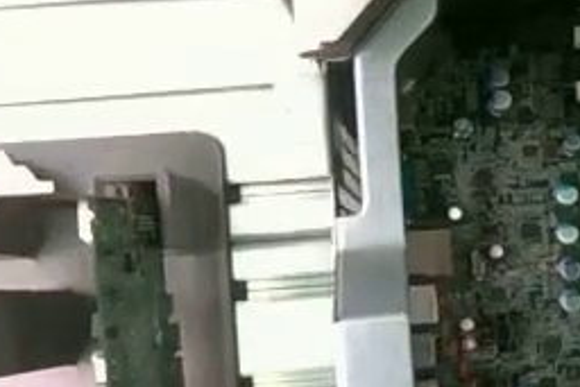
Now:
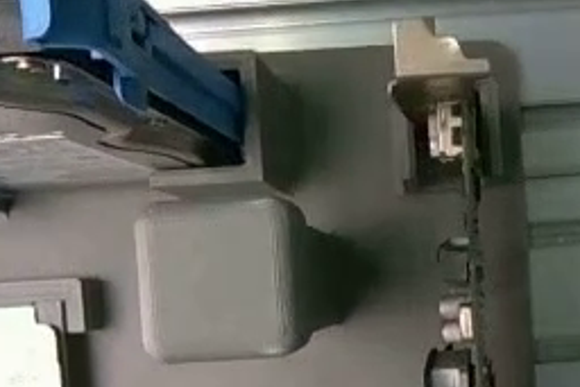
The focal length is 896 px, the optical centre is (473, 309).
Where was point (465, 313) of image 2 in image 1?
[99, 363]
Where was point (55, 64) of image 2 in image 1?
out of view
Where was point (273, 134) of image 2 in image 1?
[1, 212]
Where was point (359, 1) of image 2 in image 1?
[95, 98]
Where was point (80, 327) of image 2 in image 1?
out of view
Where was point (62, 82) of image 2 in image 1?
out of view
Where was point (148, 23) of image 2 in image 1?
out of view
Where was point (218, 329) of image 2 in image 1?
out of view
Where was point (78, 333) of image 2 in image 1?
out of view
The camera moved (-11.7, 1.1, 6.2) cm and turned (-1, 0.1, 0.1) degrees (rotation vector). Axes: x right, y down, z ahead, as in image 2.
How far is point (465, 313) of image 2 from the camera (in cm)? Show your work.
Same point in image 1: (99, 363)
Lens distortion: small
Corrected for the turn = (99, 363) rotated by (1, -0.1, -0.1) degrees = (98, 348)
Parallax in x = 98 - 465 = -367 px
Pixels from centre = 98 - 473 = -375 px
Depth = (focal length × move right - pixels from centre × move ahead) / parallax = (896 × (-11.7) - (-375) × 6.2) / (-367) = (-10483.2 - (-2325)) / (-367) = -8158.2 / (-367) = 22.2 cm
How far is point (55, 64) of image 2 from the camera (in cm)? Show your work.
Same point in image 1: out of view, so can't triangulate
Depth ≈ 15.1 cm
